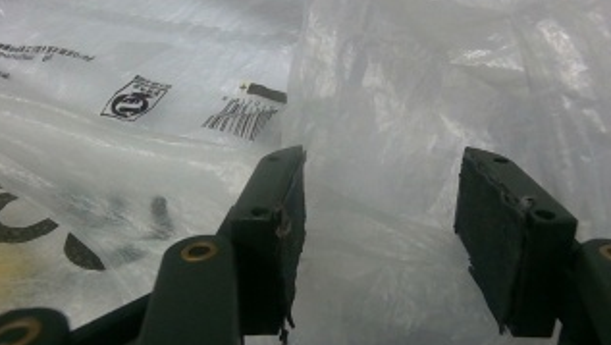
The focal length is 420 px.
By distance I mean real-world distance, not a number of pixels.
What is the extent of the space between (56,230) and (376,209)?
0.315 ft

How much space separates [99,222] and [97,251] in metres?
0.02

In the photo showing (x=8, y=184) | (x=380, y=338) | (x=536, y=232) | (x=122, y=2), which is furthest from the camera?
(x=122, y=2)

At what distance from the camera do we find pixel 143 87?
0.17 meters

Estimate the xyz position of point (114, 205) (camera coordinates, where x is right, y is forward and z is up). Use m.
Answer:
(-0.062, 0.143, -0.011)

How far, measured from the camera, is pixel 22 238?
14.4cm

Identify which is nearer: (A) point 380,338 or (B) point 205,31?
(A) point 380,338

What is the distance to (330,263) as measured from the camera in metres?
0.10

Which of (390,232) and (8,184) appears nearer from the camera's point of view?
(390,232)

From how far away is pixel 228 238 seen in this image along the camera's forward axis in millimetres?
73

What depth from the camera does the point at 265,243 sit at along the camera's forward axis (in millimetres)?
72

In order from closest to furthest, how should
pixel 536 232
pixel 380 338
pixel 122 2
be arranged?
pixel 536 232
pixel 380 338
pixel 122 2

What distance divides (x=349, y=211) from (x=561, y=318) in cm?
6.2

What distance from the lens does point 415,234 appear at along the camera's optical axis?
10.7cm

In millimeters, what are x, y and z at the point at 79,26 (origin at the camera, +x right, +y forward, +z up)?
(-107, 206, 70)

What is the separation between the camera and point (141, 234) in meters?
0.13

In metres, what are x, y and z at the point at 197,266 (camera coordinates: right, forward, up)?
(-0.016, 0.066, -0.014)

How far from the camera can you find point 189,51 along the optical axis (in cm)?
19.0

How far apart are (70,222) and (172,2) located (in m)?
0.12

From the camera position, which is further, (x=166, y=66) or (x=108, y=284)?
(x=166, y=66)

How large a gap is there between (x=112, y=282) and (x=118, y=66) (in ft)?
0.36

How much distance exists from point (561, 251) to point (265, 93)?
4.98 inches

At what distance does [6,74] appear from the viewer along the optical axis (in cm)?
19.0
